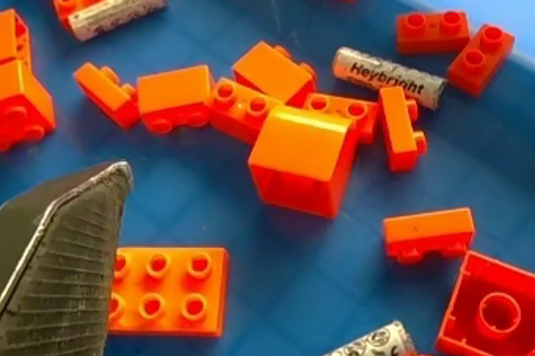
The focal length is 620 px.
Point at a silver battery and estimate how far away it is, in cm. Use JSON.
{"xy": [358, 68], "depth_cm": 25.8}
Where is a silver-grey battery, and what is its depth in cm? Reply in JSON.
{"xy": [383, 350], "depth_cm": 19.6}
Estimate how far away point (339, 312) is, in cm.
21.6
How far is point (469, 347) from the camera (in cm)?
18.5
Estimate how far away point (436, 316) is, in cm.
21.1
